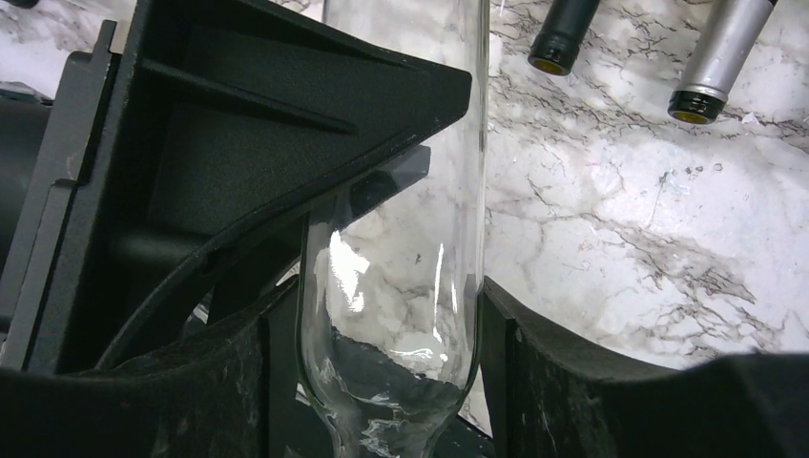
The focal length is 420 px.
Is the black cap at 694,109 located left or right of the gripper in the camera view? right
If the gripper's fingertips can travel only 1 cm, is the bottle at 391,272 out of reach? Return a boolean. true
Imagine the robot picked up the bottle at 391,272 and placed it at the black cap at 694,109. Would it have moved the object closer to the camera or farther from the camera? farther
